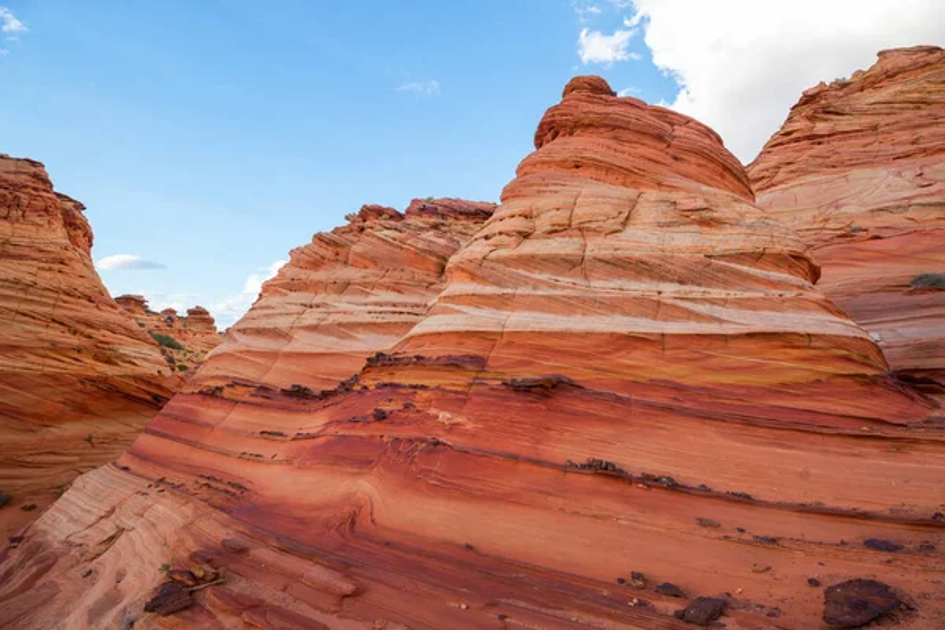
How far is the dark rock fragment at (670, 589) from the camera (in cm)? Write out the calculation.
Endpoints: (655, 586), (685, 594)
True span ≈ 31.9 cm
Apparent span = √((685 − 655)² + (594 − 586)²) = 31 px
Focal length ≈ 510 px
Distance from the camera = focal length × true span / apparent span = 510 × 31.9 / 31 = 524.8 cm
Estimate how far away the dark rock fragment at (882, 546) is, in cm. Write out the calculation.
Endpoints: (862, 542), (902, 548)
True span ≈ 40.1 cm
Apparent span = √((902 − 862)² + (548 − 542)²) = 40 px
Distance from the camera = focal length × true span / apparent span = 510 × 40.1 / 40 = 511.3 cm
